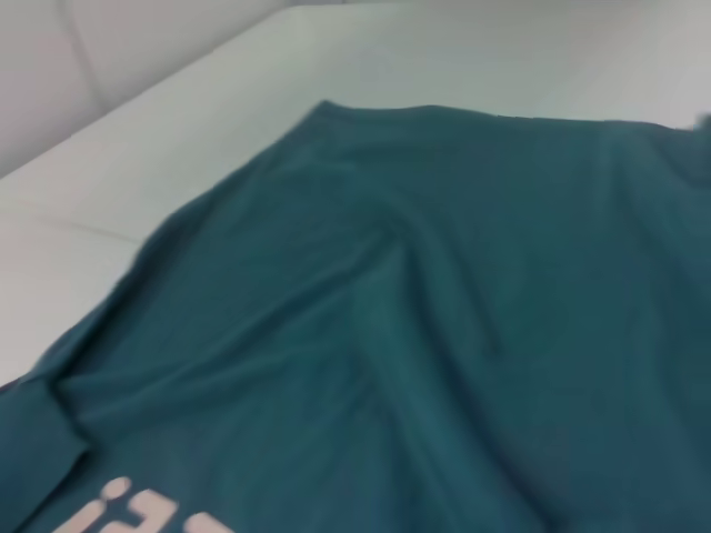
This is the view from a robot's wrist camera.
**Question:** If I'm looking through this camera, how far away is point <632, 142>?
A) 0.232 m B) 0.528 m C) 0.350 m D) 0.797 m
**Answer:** B

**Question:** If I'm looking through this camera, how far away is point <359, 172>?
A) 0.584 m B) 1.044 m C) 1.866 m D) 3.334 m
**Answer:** A

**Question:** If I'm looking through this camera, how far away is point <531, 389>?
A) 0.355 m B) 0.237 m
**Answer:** A

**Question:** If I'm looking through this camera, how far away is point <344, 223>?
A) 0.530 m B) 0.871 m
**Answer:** A

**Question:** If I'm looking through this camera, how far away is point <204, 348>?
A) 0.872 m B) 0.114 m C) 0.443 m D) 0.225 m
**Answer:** C

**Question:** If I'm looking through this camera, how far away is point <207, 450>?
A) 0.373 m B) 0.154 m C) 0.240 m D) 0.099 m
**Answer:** A

